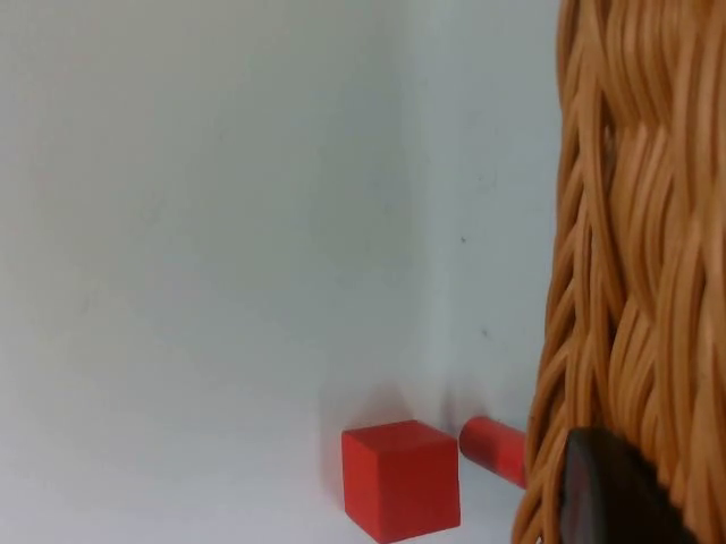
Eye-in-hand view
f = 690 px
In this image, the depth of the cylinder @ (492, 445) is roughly 40.6 cm.
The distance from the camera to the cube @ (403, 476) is 36.4 cm.
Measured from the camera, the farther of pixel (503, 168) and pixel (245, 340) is pixel (503, 168).
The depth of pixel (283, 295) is 38.5 cm.
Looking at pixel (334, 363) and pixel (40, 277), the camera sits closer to pixel (40, 277).
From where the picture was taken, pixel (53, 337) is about 33.9 cm away.
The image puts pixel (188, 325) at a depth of 36.5 cm.
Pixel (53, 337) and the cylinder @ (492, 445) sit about 24.4 cm from each other.
